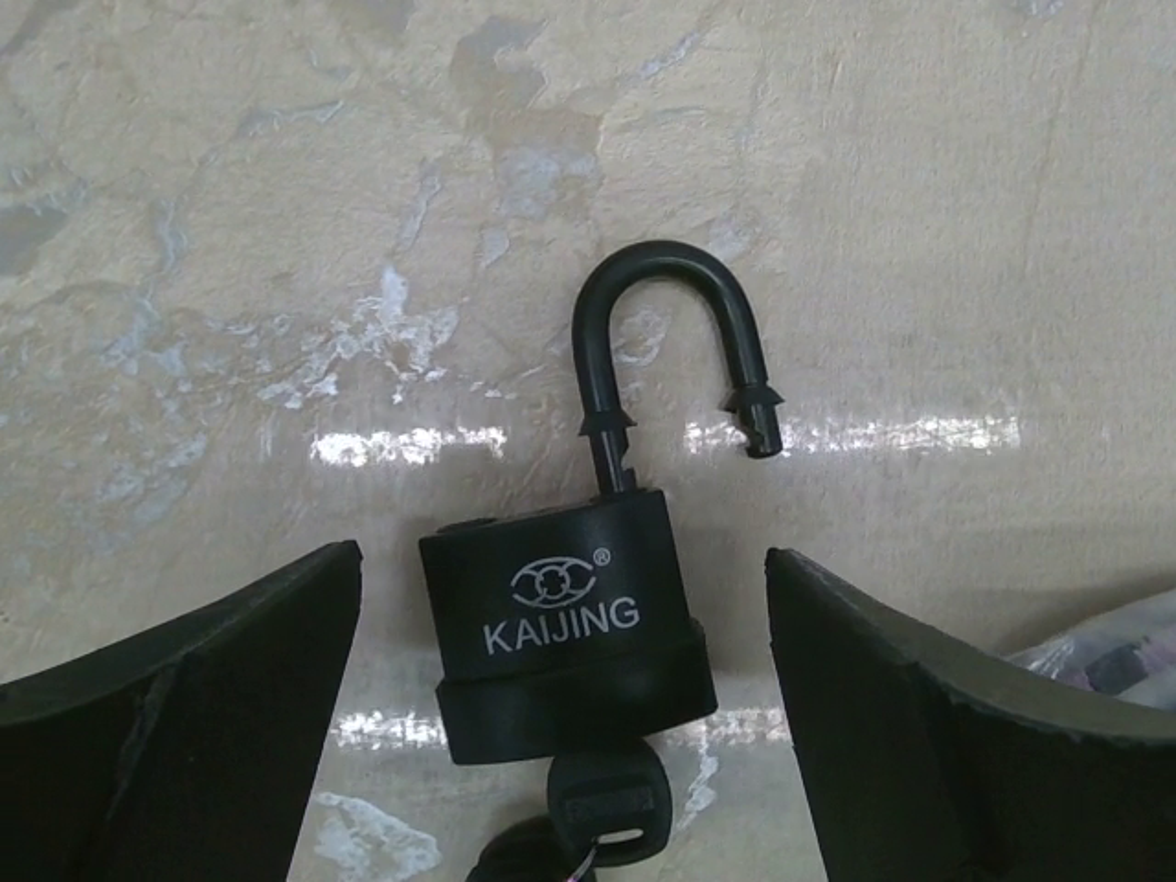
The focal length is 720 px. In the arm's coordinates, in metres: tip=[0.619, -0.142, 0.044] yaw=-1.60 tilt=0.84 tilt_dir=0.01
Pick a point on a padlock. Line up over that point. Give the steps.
Padlock: at (570, 638)
Spot straight below the gripper: (560, 565)
Gap right in the picture ~ 0.002 m
Gap up in the picture ~ -0.014 m
Picture right, in the arm's axes = (cos(yaw), sin(yaw)) = (cos(-1.60), sin(-1.60)) = (-0.029, -1.000)
Picture up, in the arm's axes = (-sin(yaw), cos(yaw)) = (1.000, -0.029)
Move = gap right * picture right + gap up * picture up = 0.002 * (-0.029, -1.000) + (-0.014) * (1.000, -0.029) = (-0.014, -0.002) m
New position = tip + move = (0.619, -0.142) + (-0.014, -0.002) = (0.605, -0.144) m
Distance to move = sqrt((-0.014)**2 + (-0.002)**2) = 0.014 m
Lined up already (within 0.02 m)? 0.014 < 0.02, so yes
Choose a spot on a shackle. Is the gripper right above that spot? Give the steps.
Shackle: at (680, 261)
Spot straight below the gripper: (560, 565)
Gap right in the picture ~ 0.025 m
Gap up in the picture ~ 0.065 m
Picture right, in the arm's axes = (cos(yaw), sin(yaw)) = (cos(-1.60), sin(-1.60)) = (-0.029, -1.000)
Picture up, in the arm's axes = (-sin(yaw), cos(yaw)) = (1.000, -0.029)
Move = gap right * picture right + gap up * picture up = 0.025 * (-0.029, -1.000) + 0.065 * (1.000, -0.029) = (0.064, -0.027) m
New position = tip + move = (0.619, -0.142) + (0.064, -0.027) = (0.683, -0.169) m
Distance to move = sqrt(0.064**2 + (-0.027)**2) = 0.069 m
Lined up (within 0.02 m)? 0.069 >= 0.02, so no
